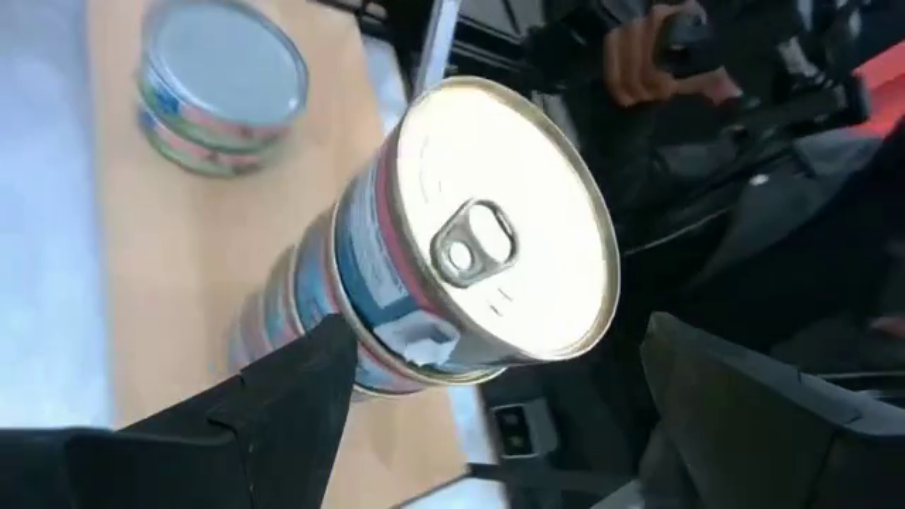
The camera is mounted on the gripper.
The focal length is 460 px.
- For a straight-on approach to the tin at 215,163, what lateral and vertical repositioning does the gripper need first?
a) 154 millimeters left, 16 millimeters up b) 154 millimeters right, 16 millimeters up
- a)
- Tell me the along-axis distance from the gripper's tips to the tin at 215,163.
a) 176 millimeters b) 115 millimeters
- a)
- Tell me the distance from the camera to the can at 224,69.
a) 243 millimeters b) 134 millimeters
- a)
- Work out whether, in its camera frame, the gripper shifts up or down to point straight at the can at 224,69.
a) down b) up
- b)
